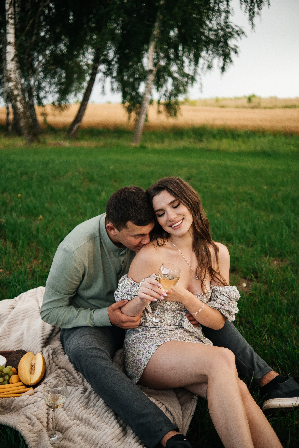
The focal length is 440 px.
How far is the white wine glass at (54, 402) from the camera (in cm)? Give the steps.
Opposite edges: (54, 377), (54, 443)
Real size ~ 21.2 cm
Size in the image = 443 - 377 = 66 px
Distance from the camera = focal length * real size / size in the image = 440 * 21.2 / 66 = 141.3 cm
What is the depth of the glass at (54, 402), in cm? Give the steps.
Opposite edges: (54, 377), (54, 443)
Real size ~ 21.1 cm
Size in the image = 443 - 377 = 66 px
Distance from the camera = focal length * real size / size in the image = 440 * 21.1 / 66 = 140.7 cm
